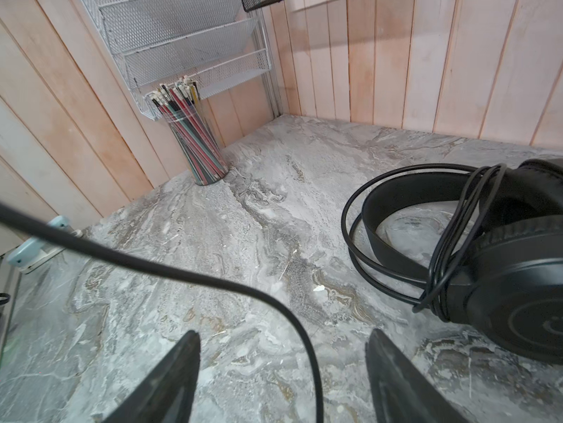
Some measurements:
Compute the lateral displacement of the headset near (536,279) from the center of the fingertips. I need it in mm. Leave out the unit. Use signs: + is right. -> 149
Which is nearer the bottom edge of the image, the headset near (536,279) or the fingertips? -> the fingertips
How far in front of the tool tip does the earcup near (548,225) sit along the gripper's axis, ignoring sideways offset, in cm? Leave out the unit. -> 6.1
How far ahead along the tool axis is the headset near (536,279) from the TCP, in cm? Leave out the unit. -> 4.1
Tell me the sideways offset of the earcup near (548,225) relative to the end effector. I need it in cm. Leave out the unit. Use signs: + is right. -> 16.6
